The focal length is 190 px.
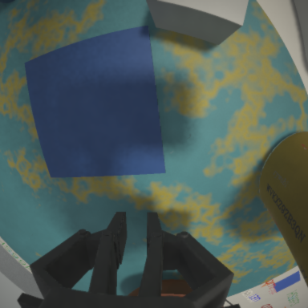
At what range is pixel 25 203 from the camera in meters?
0.15

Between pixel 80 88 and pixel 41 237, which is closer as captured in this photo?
pixel 80 88

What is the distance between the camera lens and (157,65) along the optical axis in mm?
98

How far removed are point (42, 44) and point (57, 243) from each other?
7.43 inches

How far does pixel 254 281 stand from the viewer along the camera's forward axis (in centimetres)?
16.4

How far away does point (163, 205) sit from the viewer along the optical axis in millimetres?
131

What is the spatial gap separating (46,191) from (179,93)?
13.2 cm

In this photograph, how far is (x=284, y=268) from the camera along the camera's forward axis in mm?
153

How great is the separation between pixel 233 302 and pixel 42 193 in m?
0.28

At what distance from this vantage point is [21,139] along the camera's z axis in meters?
0.13

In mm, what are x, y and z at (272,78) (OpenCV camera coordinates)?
(72, -46, 91)

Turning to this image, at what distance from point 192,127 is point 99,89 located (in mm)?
61

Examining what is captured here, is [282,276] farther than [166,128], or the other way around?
[282,276]

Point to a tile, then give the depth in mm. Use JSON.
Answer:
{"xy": [98, 106], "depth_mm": 108}

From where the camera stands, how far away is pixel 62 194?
0.459 ft

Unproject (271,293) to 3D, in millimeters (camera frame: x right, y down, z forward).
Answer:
(170, 203, 179)

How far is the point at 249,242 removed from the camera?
13.9cm
